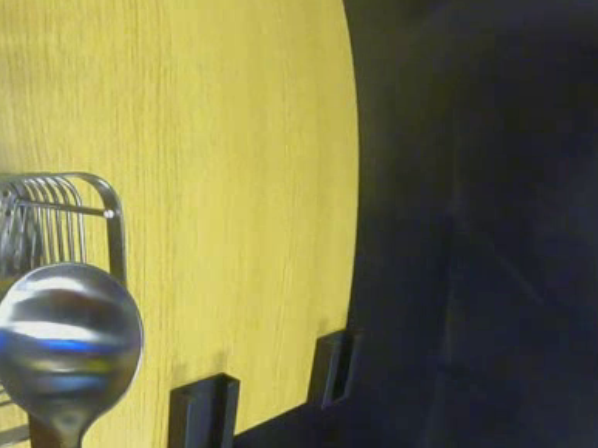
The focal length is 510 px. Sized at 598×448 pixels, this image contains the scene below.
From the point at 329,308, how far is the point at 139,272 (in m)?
0.233

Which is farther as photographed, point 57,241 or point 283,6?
point 283,6

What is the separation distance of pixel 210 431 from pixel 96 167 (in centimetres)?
24.2

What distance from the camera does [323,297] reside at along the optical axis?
0.478 meters

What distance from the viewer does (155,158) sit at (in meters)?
0.310

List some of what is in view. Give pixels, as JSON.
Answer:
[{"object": "wire holder", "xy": [2, 298]}]

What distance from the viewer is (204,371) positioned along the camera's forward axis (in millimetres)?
360

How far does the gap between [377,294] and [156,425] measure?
1.919 ft

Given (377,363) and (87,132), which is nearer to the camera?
(87,132)

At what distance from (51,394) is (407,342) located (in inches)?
31.36

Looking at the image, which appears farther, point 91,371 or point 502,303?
point 502,303

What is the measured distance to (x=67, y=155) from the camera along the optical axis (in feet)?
0.853

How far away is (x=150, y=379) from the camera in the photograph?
12.52 inches

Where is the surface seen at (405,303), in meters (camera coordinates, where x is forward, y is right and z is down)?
(0.830, 0.180, 0.136)

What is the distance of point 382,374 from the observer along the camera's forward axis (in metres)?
0.891

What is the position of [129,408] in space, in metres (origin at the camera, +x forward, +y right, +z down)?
(0.305, -0.111, 0.143)

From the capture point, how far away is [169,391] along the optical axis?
1.094ft

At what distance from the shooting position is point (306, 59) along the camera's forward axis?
435mm
